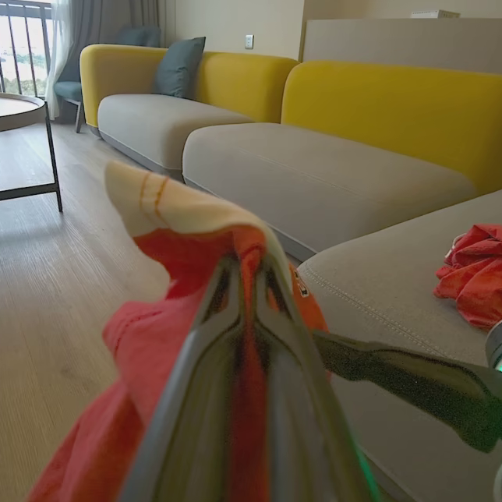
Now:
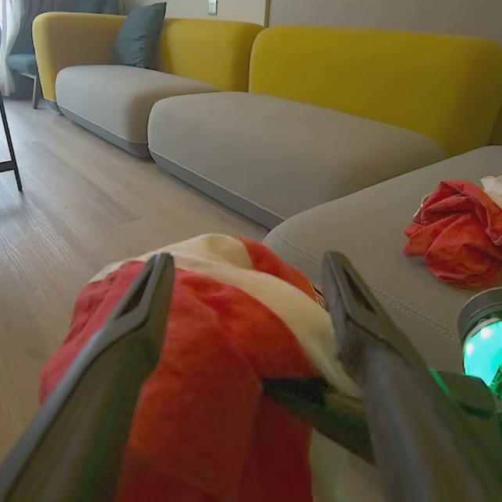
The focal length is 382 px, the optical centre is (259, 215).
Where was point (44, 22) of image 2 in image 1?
[91, 53]
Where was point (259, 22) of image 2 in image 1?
[294, 57]
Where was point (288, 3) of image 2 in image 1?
[322, 40]
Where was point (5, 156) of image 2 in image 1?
[49, 178]
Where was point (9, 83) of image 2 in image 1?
[55, 107]
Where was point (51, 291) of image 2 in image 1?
[85, 311]
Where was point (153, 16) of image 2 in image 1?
[193, 50]
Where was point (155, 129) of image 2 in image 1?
[190, 158]
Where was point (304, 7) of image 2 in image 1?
[337, 43]
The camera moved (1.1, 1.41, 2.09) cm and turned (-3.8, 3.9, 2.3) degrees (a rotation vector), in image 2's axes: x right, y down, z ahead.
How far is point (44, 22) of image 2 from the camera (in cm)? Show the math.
Match in image 1: (91, 53)
Lens distortion: small
Without the rotation = (91, 53) rotated by (3.8, -3.9, -2.3) degrees = (46, 24)
Parallax in x = 46 - 44 = 2 px, too small to triangulate
Estimated depth ≈ 226.4 cm
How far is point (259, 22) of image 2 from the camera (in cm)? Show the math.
Match in image 1: (294, 57)
Lens distortion: small
Without the rotation = (294, 57) rotated by (3.8, -3.9, -2.3) degrees = (262, 26)
Parallax in y = 26 - 22 = 4 px, too small to triangulate
Estimated depth ≈ 213.4 cm
